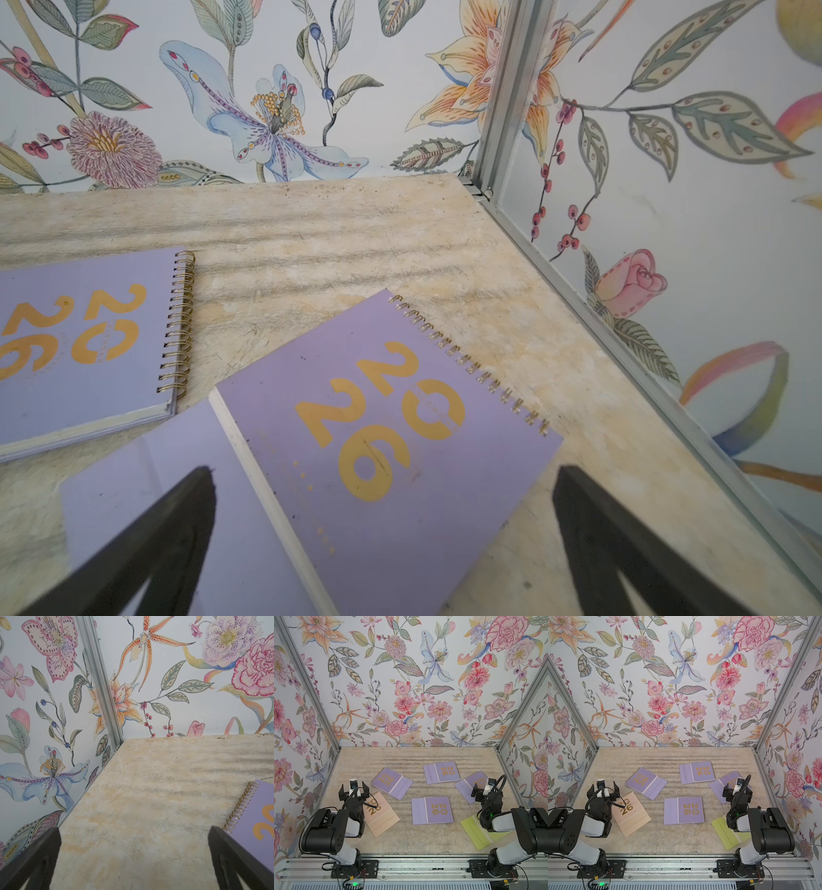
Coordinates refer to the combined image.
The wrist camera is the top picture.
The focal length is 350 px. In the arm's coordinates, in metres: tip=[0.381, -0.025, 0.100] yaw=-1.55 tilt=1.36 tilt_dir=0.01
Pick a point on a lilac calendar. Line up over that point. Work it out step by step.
Lilac calendar: at (383, 416)
Spot straight below the gripper: (375, 583)
Offset right in the image ≈ 0.003 m
Offset up in the image ≈ 0.073 m
Image right, in the arm's axes = (cos(yaw), sin(yaw)) = (cos(-1.55), sin(-1.55)) = (0.021, -1.000)
Image up, in the arm's axes = (-sin(yaw), cos(yaw)) = (1.000, 0.021)
Move = offset right × image right + offset up × image up = 0.003 × (0.021, -1.000) + 0.073 × (1.000, 0.021) = (0.073, -0.001) m
New position = tip + move = (0.381, -0.025) + (0.073, -0.001) = (0.454, -0.026) m
Length of the move = √(0.073² + (-0.001)²) = 0.073 m
Already lined up (within 0.02 m)? 0.073 ≥ 0.02, so no
